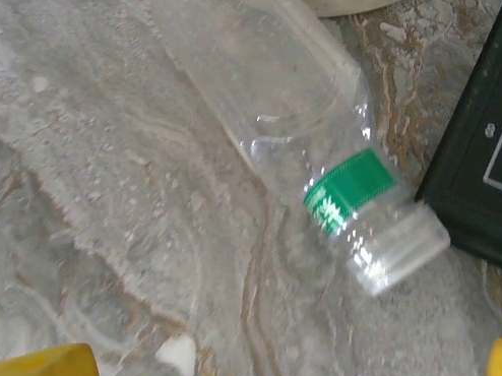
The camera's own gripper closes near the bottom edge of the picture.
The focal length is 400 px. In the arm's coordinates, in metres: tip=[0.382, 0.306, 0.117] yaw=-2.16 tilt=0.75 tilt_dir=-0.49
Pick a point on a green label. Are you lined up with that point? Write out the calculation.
Green label: at (353, 187)
Going straight down, the gripper lands at: (311, 349)
Gap right in the picture ≈ 0.020 m
Gap up in the picture ≈ 0.059 m
Picture right, in the arm's axes = (cos(yaw), sin(yaw)) = (cos(-2.16), sin(-2.16)) = (-0.556, -0.831)
Picture up, in the arm's axes = (-sin(yaw), cos(yaw)) = (0.831, -0.556)
Move = gap right * picture right + gap up * picture up = 0.020 * (-0.556, -0.831) + 0.059 * (0.831, -0.556) = (0.038, -0.049) m
Target = tip + move = (0.382, 0.306) + (0.038, -0.049) = (0.420, 0.257) m
Length of the move = sqrt(0.038^2 + (-0.049)^2) = 0.062 m
Lined up (within 0.02 m)? 0.062 >= 0.02, so no
